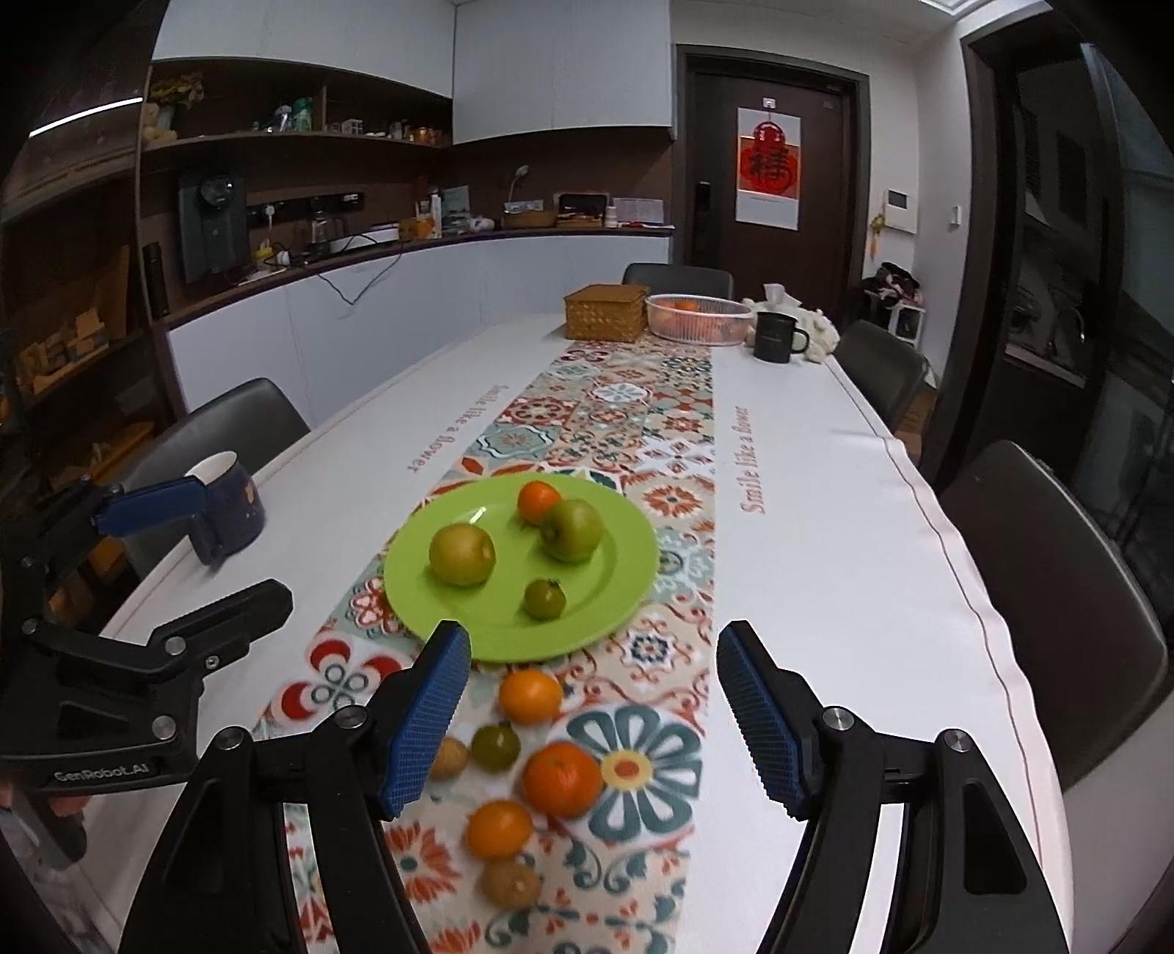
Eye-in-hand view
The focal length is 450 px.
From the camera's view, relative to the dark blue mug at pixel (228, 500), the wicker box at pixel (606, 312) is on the right.
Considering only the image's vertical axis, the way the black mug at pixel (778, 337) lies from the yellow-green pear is up.
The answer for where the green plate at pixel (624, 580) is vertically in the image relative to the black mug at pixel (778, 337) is down.
